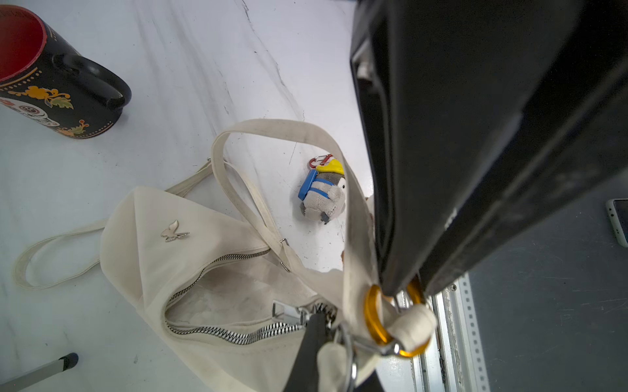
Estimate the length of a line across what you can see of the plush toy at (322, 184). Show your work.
Actual size ≈ 7.8 cm
Edge pixels: (321, 220), (323, 162)
Size in pixels = √((323 − 321)² + (220 − 162)²) = 58 px
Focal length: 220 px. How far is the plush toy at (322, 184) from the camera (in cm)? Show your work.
Distance from the camera = focal length × actual size / size in pixels = 220 × 7.8 / 58 = 29.6 cm
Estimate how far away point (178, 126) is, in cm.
34.3
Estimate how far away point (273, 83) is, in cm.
37.9
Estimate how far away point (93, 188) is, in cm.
31.0
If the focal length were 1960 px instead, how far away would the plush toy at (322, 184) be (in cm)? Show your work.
Distance from the camera = focal length × actual size / size in pixels = 1960 × 7.8 / 58 = 263.6 cm
